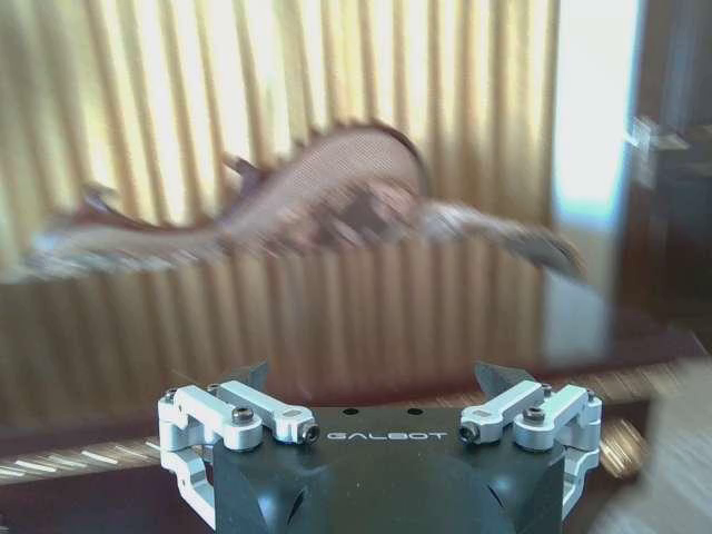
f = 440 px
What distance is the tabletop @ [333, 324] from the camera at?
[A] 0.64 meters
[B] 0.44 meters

[B]

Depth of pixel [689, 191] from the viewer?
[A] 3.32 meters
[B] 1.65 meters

[B]

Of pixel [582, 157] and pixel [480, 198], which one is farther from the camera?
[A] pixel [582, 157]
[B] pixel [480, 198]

[B]

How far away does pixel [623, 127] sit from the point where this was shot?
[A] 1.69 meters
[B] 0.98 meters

[A]

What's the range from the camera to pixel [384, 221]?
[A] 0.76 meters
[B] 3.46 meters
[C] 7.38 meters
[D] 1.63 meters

[D]

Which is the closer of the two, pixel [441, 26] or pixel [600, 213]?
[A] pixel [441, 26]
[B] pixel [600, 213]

[B]

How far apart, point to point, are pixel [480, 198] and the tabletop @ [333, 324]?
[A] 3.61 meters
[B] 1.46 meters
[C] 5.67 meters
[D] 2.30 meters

[D]

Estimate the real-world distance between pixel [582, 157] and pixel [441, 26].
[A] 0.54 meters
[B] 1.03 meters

[B]

